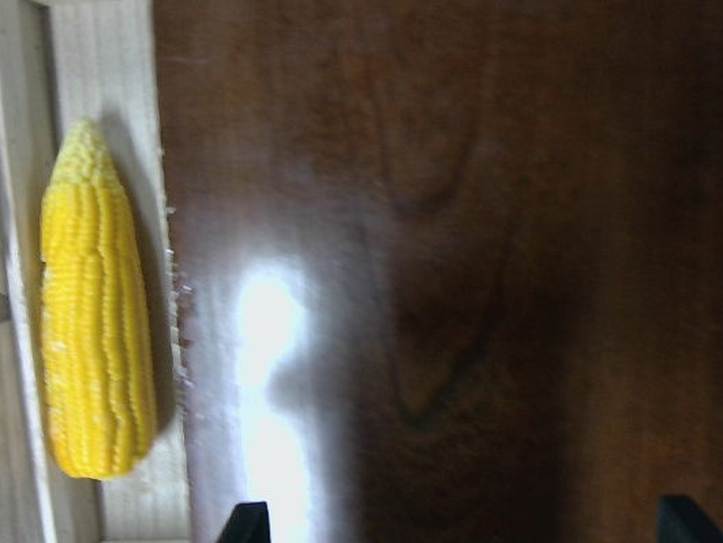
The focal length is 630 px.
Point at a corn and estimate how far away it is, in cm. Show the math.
Position in the image: (100, 414)
Endpoints: (83, 120), (104, 477)
Apparent size = sqrt((104 - 83)^2 + (477 - 120)^2) = 358 px
Actual size ≈ 18.9 cm
Depth = focal length * actual size / apparent size = 630 * 18.9 / 358 = 33.3 cm
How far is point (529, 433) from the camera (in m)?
0.270
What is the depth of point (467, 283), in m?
0.263
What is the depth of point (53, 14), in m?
0.351
